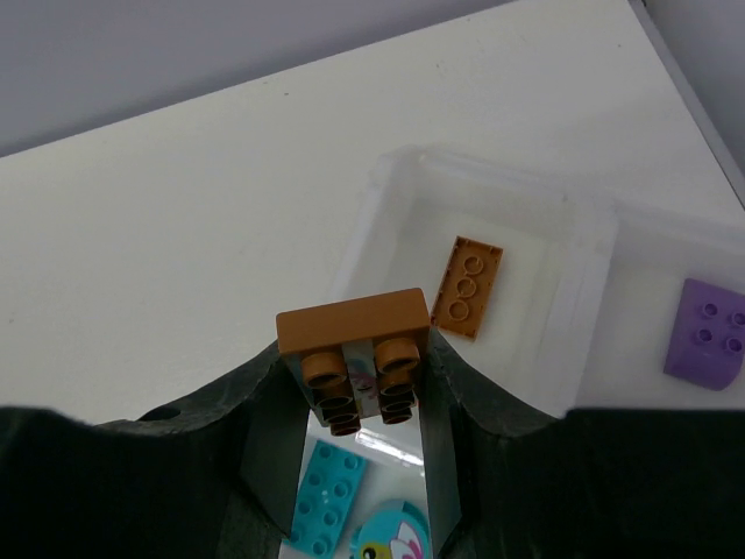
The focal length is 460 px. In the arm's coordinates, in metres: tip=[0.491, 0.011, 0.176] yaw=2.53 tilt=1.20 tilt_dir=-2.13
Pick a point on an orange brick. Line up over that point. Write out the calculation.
Orange brick: at (352, 330)
Spot straight below the gripper: (365, 333)
Offset right in the picture ~ 0.004 m
Offset up in the picture ~ -0.008 m
Picture right, in the arm's axes = (cos(yaw), sin(yaw)) = (cos(2.53), sin(2.53)) = (-0.819, 0.574)
Picture up, in the arm's axes = (-sin(yaw), cos(yaw)) = (-0.574, -0.819)
Move = offset right * picture right + offset up * picture up = 0.004 * (-0.819, 0.574) + (-0.008) * (-0.574, -0.819) = (0.001, 0.009) m
Goal = tip + move = (0.491, 0.011) + (0.001, 0.009) = (0.492, 0.020) m
Length of the move = sqrt(0.001**2 + 0.009**2) = 0.009 m
Lined up before the move (within 0.02 m)? 0.009 < 0.02, so yes
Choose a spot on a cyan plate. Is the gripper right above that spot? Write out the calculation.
Cyan plate: at (327, 495)
Spot straight below the gripper: (365, 333)
Offset right in the picture ~ -0.045 m
Offset up in the picture ~ -0.066 m
Picture right, in the arm's axes = (cos(yaw), sin(yaw)) = (cos(2.53), sin(2.53)) = (-0.819, 0.574)
Picture up, in the arm's axes = (-sin(yaw), cos(yaw)) = (-0.574, -0.819)
Move = offset right * picture right + offset up * picture up = -0.045 * (-0.819, 0.574) + (-0.066) * (-0.574, -0.819) = (0.075, 0.028) m
Goal = tip + move = (0.491, 0.011) + (0.075, 0.028) = (0.566, 0.039) m
Length of the move = sqrt(0.075**2 + 0.028**2) = 0.080 m
Lined up (within 0.02 m)? 0.080 >= 0.02, so no
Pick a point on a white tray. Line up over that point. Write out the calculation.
White tray: at (494, 171)
Spot straight below the gripper: (365, 333)
Offset right in the picture ~ 0.059 m
Offset up in the picture ~ 0.126 m
Picture right, in the arm's axes = (cos(yaw), sin(yaw)) = (cos(2.53), sin(2.53)) = (-0.819, 0.574)
Picture up, in the arm's axes = (-sin(yaw), cos(yaw)) = (-0.574, -0.819)
Move = offset right * picture right + offset up * picture up = 0.059 * (-0.819, 0.574) + 0.126 * (-0.574, -0.819) = (-0.121, -0.069) m
Goal = tip + move = (0.491, 0.011) + (-0.121, -0.069) = (0.370, -0.058) m
Length of the move = sqrt((-0.121)**2 + (-0.069)**2) = 0.139 m
Lined up before the move (within 0.02 m)? 0.139 >= 0.02, so no
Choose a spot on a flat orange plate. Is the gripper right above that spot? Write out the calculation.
Flat orange plate: at (468, 288)
Spot straight below the gripper: (365, 333)
Offset right in the picture ~ 0.040 m
Offset up in the picture ~ 0.058 m
Picture right, in the arm's axes = (cos(yaw), sin(yaw)) = (cos(2.53), sin(2.53)) = (-0.819, 0.574)
Picture up, in the arm's axes = (-sin(yaw), cos(yaw)) = (-0.574, -0.819)
Move = offset right * picture right + offset up * picture up = 0.040 * (-0.819, 0.574) + 0.058 * (-0.574, -0.819) = (-0.066, -0.025) m
Goal = tip + move = (0.491, 0.011) + (-0.066, -0.025) = (0.425, -0.014) m
Length of the move = sqrt((-0.066)**2 + (-0.025)**2) = 0.071 m
Lined up (within 0.02 m)? 0.071 >= 0.02, so no
